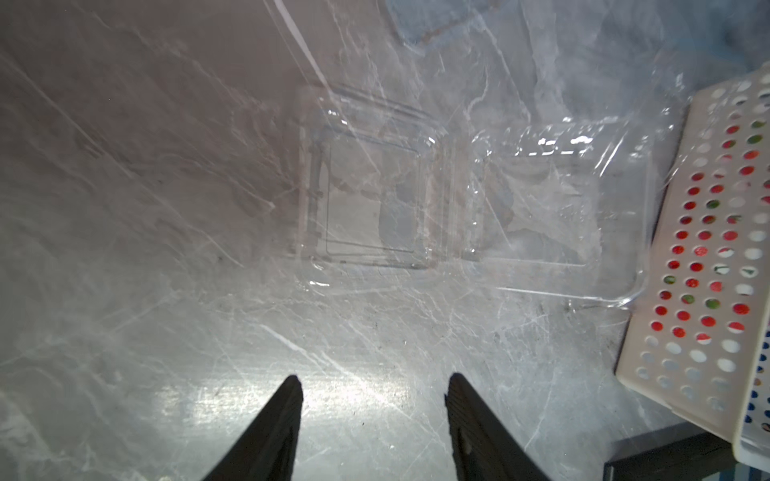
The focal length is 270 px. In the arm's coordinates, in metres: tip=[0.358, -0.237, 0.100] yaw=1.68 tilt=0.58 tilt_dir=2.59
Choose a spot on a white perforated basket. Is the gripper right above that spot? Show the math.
White perforated basket: at (696, 349)
Spot straight below the gripper: (330, 317)
Gap right in the image ≈ 0.301 m
Gap up in the image ≈ -0.043 m
Image right, in the arm's axes = (cos(yaw), sin(yaw)) = (cos(1.68), sin(1.68)) = (-0.109, 0.994)
Image up, in the arm's axes = (-sin(yaw), cos(yaw)) = (-0.994, -0.109)
Move = gap right × image right + gap up × image up = 0.301 × (-0.109, 0.994) + (-0.043) × (-0.994, -0.109) = (0.010, 0.304) m
New position = tip + move = (0.358, -0.237) + (0.010, 0.304) = (0.368, 0.067) m
Distance to move = √(0.010² + 0.304²) = 0.304 m
Lined up (within 0.02 m)? 0.304 ≥ 0.02, so no
